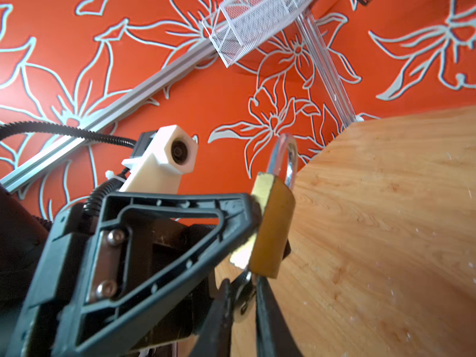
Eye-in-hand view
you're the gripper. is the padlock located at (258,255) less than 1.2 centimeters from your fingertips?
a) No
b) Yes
a
